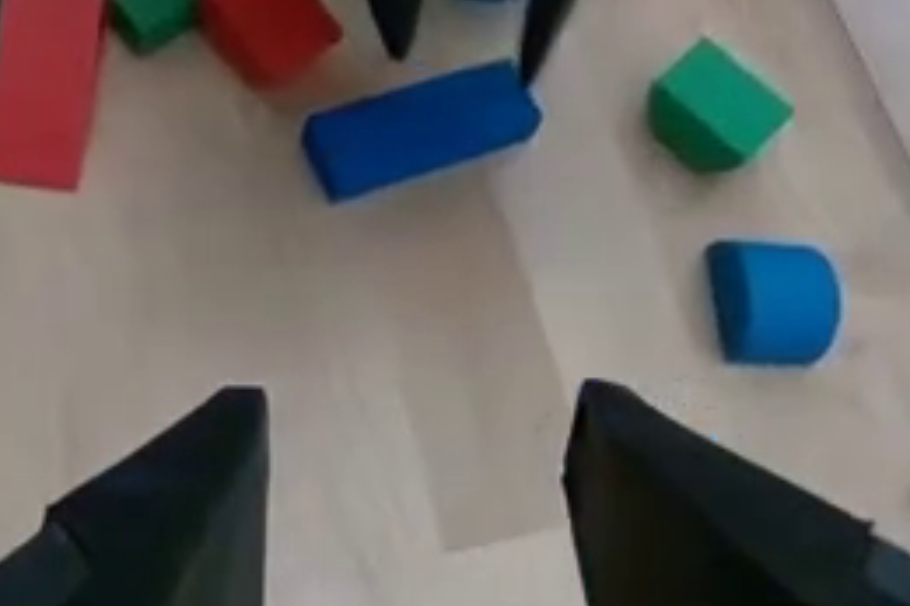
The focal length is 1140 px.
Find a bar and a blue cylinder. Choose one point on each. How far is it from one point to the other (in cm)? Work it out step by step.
Bar: at (425, 131), depth ≈ 34.6 cm
Blue cylinder: at (775, 299), depth ≈ 33.5 cm
Offset in the image plane ≈ 11.4 cm
Depth offset = 34.6 − 33.5 = 1.1 cm
Straight-line distance = √(offset in the image plane² + depth offset²) = √(11.4² + 1.1²) = 11.5 cm
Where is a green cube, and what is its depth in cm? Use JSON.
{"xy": [722, 103], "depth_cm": 36.1}
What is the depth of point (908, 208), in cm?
38.3
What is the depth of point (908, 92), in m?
0.40
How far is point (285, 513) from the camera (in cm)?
30.2
